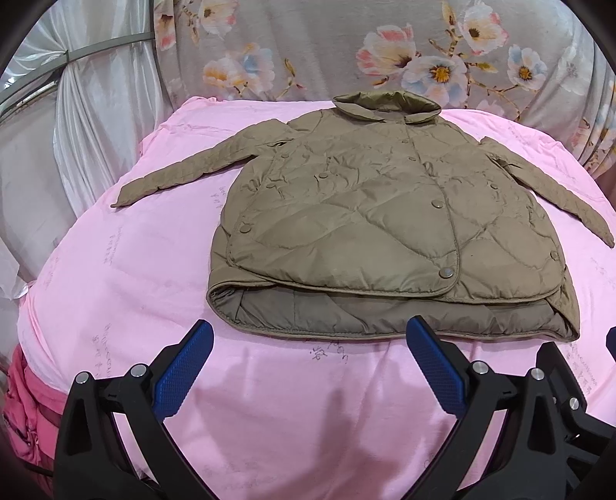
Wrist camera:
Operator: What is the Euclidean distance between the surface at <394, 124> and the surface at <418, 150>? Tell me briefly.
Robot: Best guess: 0.121 meters.
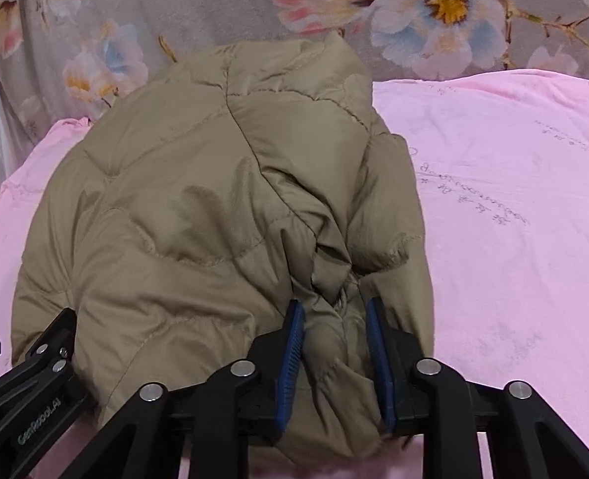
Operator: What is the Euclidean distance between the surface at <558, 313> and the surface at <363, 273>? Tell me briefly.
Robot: Best guess: 0.126 meters.
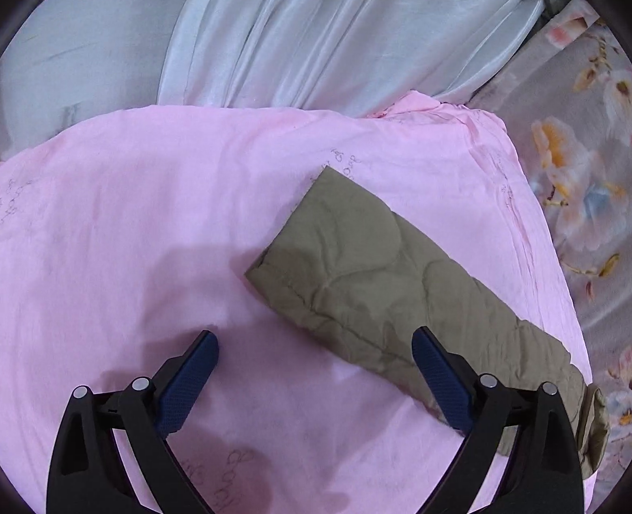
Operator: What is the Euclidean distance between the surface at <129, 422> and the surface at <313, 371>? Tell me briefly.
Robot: Best guess: 0.092 meters.
